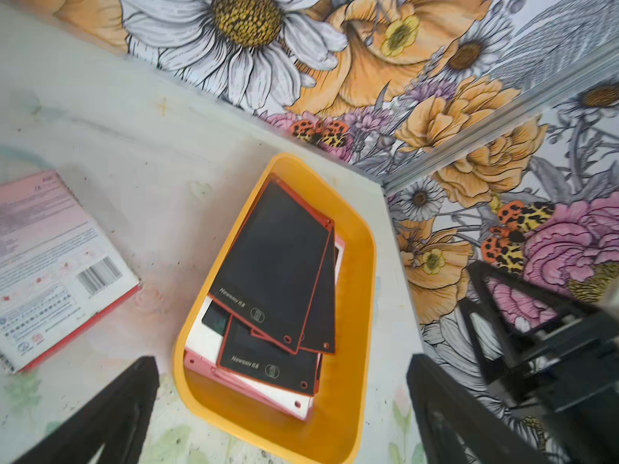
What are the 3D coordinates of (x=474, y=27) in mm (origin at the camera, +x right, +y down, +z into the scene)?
(275, -323, 456)

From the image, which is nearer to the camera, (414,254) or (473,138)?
(473,138)

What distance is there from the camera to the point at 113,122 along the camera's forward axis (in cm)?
31.6

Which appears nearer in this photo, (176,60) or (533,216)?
(176,60)

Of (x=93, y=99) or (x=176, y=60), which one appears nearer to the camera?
(x=93, y=99)

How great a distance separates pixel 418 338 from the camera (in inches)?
24.10

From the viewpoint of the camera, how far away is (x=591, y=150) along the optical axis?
538 mm

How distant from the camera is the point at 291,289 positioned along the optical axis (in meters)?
0.389

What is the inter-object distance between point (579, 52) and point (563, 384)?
0.638m

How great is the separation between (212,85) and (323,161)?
27.6 centimetres

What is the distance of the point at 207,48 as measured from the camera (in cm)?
40.1

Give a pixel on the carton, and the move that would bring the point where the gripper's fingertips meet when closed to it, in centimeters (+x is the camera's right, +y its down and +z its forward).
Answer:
(23,270), offset (-22.3, -1.9, 9.4)

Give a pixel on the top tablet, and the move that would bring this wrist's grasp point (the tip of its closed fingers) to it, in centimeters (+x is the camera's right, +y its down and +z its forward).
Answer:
(276, 261), offset (-4.3, -0.8, 29.2)

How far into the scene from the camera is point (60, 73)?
0.293m

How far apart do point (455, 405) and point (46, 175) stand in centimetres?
33.2

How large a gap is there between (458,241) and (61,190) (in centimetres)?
75.9

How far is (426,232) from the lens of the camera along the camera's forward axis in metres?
0.747

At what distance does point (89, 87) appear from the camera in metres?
0.311

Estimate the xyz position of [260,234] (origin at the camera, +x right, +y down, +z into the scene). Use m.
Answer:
(-0.075, 0.003, 0.386)
